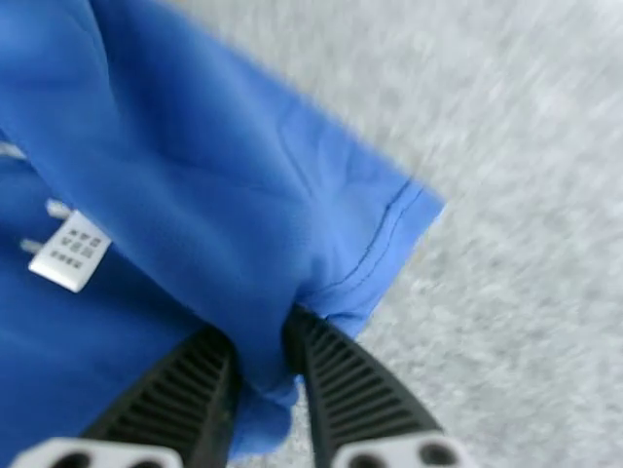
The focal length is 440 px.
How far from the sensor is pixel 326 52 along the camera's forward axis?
8.11 inches

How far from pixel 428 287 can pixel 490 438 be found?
0.059 meters

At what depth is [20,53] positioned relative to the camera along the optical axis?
13.2 centimetres

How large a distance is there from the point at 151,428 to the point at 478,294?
5.45 inches

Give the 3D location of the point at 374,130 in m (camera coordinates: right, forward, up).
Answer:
(0.025, 0.197, 0.047)

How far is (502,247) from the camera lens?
18.9 centimetres

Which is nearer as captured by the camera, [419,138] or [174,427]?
[174,427]

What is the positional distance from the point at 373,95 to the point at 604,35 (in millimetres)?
149

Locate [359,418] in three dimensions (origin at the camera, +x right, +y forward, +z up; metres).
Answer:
(0.008, 0.086, -0.036)

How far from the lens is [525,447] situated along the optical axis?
16.4 centimetres

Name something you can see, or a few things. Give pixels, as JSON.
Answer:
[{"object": "white care tag", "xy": [66, 252]}]

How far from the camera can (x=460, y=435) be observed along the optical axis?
0.161 metres

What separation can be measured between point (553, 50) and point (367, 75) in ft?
0.353

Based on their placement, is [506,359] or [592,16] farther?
[592,16]

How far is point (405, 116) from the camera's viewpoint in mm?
202

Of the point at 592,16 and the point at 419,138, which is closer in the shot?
the point at 419,138

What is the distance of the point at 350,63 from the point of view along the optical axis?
0.206 metres

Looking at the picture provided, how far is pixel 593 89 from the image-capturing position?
0.229 m
